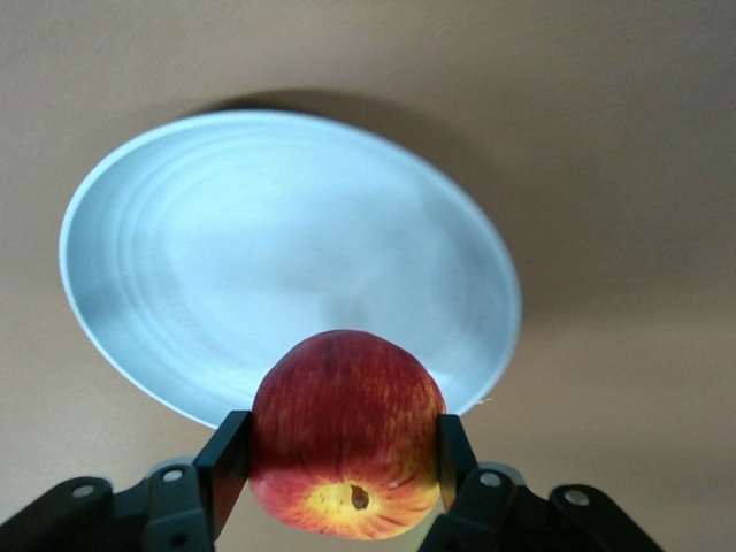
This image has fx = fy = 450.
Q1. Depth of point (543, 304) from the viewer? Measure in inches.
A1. 8.5 inches

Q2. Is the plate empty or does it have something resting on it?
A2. The plate looks empty.

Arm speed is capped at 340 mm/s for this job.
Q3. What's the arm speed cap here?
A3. The arm speed is capped at 340 mm/s.

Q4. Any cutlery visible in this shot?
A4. No, none visible.

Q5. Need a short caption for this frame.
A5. Gripper holding a red apple near a plate

